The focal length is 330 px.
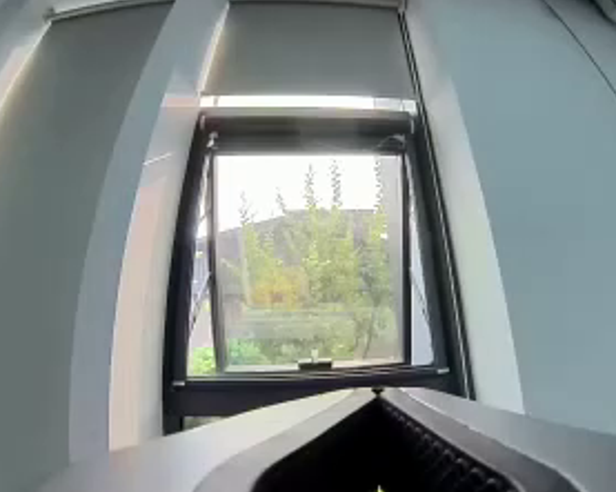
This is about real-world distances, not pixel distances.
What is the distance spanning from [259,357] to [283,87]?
90.5 cm

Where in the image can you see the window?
[312, 254]

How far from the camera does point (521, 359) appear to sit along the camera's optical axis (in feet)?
1.738

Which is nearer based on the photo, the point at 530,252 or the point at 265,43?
the point at 530,252

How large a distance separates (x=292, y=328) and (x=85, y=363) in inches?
27.33

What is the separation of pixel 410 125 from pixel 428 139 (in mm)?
80

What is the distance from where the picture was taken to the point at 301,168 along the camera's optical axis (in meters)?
1.124

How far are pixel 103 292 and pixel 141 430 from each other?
285 mm

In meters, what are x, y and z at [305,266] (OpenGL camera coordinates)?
(-0.009, -0.068, -1.147)

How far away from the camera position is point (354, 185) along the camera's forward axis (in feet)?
3.686

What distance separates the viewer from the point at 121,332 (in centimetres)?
60.6

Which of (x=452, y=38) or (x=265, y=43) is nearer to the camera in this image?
(x=452, y=38)

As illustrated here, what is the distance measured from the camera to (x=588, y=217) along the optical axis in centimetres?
62.6

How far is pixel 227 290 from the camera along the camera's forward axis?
1.158 meters

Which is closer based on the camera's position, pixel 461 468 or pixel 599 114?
pixel 461 468

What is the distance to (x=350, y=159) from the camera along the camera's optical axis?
1.121m

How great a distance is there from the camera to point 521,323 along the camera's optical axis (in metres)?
0.554

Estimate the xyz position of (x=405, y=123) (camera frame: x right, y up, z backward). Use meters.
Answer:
(0.306, 0.398, -1.010)
